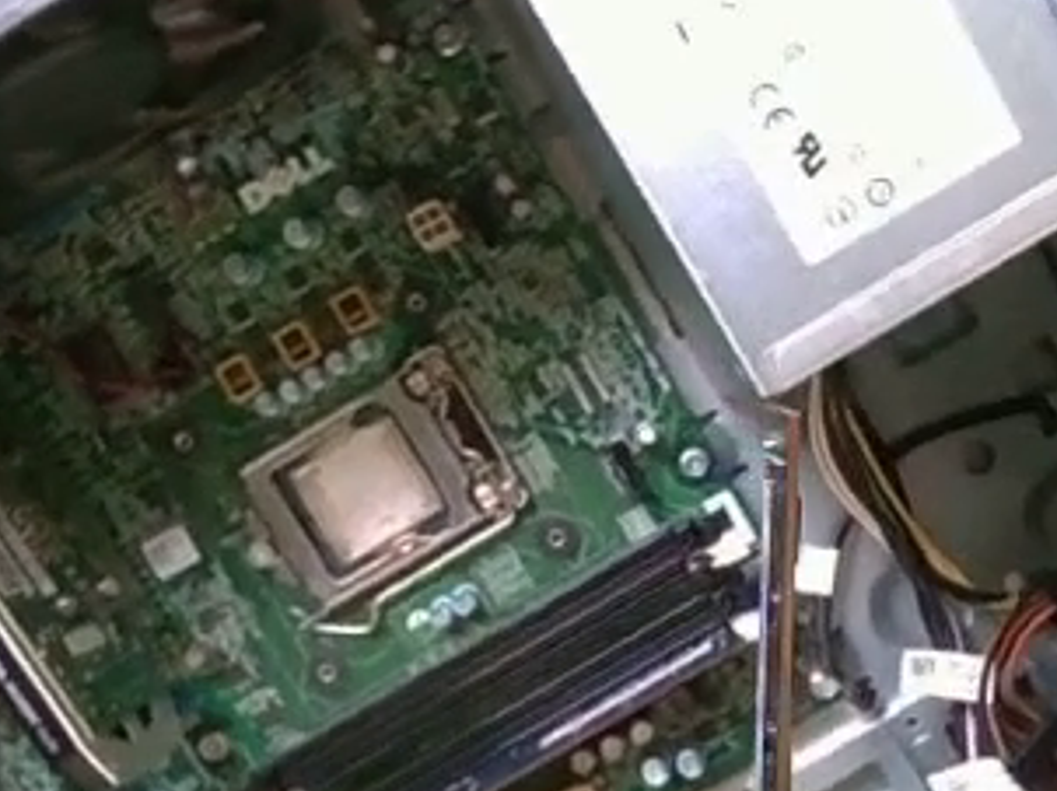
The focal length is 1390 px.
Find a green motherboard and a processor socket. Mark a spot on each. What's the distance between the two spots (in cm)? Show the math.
Green motherboard: at (264, 425), depth ≈ 38.1 cm
Processor socket: at (397, 484), depth ≈ 37.9 cm
Difference in the image plane ≈ 4.1 cm
Depth difference = 38.1 − 37.9 = 0.2 cm
Total distance = √(difference in the image plane² + depth difference²) = √(4.1² + 0.2²) = 4.1 cm
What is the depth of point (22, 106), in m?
0.27
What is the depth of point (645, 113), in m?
0.23
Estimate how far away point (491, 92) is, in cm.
37.4
